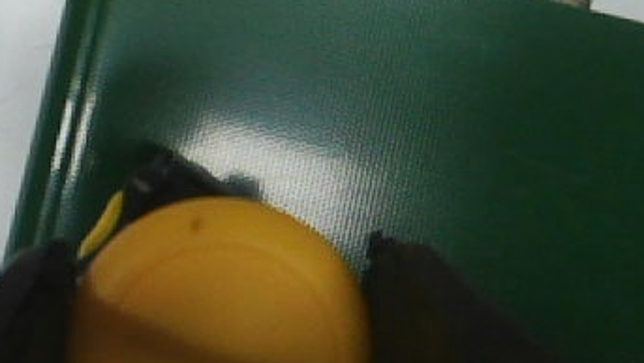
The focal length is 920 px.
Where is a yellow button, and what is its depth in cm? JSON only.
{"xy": [220, 341], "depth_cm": 11.7}
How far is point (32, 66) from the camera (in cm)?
25.9
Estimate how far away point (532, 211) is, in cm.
20.1
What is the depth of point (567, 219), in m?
0.201
